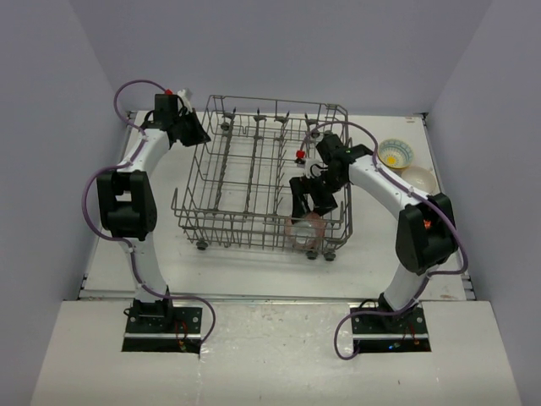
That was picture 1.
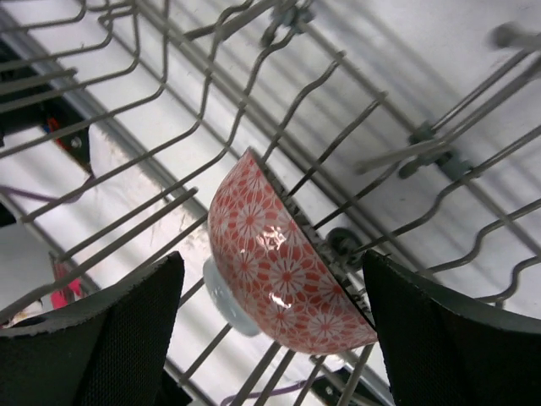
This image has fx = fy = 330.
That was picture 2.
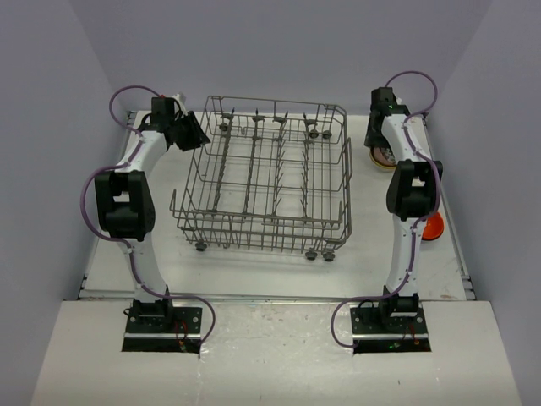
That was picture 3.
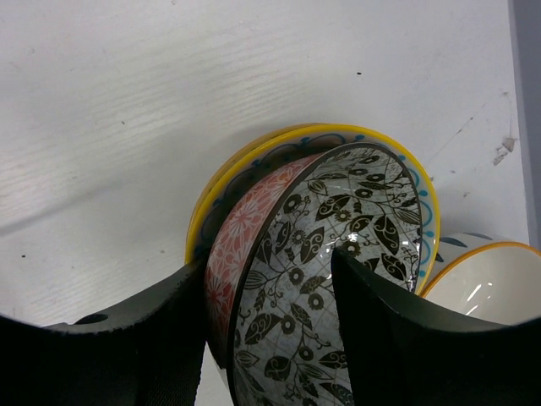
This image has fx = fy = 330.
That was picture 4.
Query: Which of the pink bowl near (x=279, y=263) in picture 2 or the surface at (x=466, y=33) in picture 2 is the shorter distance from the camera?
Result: pink bowl near (x=279, y=263) in picture 2
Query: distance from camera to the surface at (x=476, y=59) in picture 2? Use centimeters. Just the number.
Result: 16.2
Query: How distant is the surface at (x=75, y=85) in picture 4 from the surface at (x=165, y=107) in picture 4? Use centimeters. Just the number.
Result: 4.5
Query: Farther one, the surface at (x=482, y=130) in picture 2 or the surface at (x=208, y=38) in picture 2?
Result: surface at (x=208, y=38) in picture 2
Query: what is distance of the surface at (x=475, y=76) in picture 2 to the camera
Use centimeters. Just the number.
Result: 16.6
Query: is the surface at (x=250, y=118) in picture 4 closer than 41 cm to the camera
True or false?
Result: True
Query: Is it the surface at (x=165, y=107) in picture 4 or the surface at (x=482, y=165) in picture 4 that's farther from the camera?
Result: surface at (x=482, y=165) in picture 4
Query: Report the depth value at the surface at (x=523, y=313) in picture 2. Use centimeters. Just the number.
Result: 21.5
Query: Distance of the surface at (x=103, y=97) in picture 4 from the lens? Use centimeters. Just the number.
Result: 17.1
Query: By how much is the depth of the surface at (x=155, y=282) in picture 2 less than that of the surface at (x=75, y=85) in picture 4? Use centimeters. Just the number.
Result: 5.4
